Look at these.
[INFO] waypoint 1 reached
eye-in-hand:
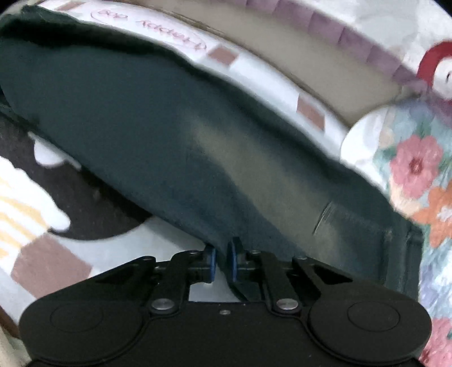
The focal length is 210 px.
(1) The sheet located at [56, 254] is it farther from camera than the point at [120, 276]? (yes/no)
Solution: Yes.
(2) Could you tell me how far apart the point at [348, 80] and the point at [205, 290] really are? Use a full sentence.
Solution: The distance from the point at [348, 80] to the point at [205, 290] is 453mm.
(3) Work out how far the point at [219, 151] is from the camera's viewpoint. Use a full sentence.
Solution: The distance between the camera and the point at [219, 151] comes out to 201mm.
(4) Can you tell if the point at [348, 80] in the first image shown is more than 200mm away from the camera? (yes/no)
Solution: Yes.
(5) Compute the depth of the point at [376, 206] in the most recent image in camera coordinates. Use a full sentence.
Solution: The point at [376, 206] in the most recent image lies at roughly 276mm from the camera.
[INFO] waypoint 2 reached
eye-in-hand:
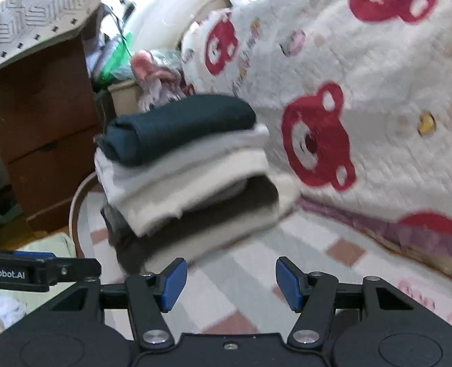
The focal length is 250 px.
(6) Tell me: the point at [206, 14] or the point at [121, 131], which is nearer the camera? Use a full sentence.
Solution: Comparing the point at [206, 14] with the point at [121, 131], the nearer to the camera is the point at [121, 131].
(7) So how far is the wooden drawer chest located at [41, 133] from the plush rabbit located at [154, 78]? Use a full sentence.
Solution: distance from the wooden drawer chest located at [41, 133] to the plush rabbit located at [154, 78] is roughly 424mm
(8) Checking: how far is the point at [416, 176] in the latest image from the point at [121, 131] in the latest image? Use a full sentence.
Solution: Measured point to point, the point at [416, 176] in the latest image and the point at [121, 131] in the latest image are 509mm apart.
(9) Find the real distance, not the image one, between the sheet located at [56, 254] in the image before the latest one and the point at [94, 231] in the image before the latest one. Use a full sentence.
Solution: Between the sheet located at [56, 254] in the image before the latest one and the point at [94, 231] in the image before the latest one, the distance is 40mm.
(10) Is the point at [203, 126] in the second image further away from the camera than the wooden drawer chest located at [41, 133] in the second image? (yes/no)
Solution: No.
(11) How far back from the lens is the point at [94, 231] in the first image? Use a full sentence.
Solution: The range from the camera to the point at [94, 231] in the first image is 142mm.
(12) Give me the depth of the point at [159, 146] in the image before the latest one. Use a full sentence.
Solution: Along the camera's viewing axis, the point at [159, 146] in the image before the latest one is 167mm out.
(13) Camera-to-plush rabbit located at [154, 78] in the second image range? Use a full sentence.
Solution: The image puts the plush rabbit located at [154, 78] in the second image at a depth of 815mm.
